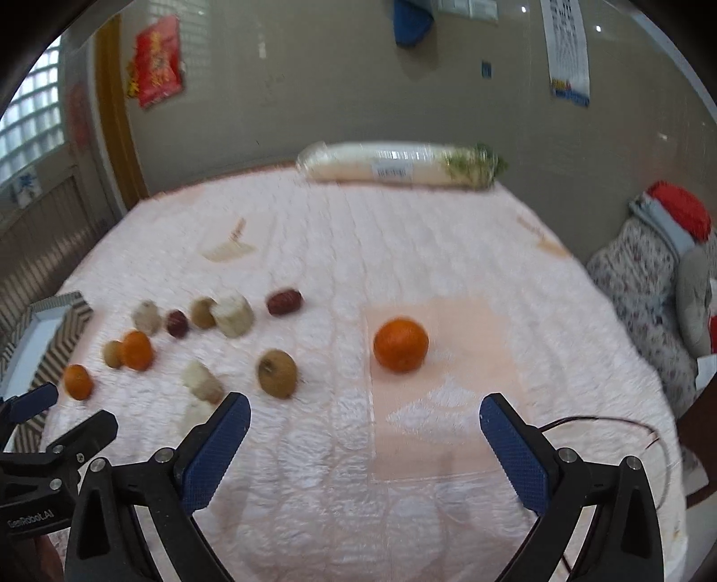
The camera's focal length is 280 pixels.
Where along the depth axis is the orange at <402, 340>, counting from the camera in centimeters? About 15.9 centimeters
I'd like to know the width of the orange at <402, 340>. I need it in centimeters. About 3.3 centimeters
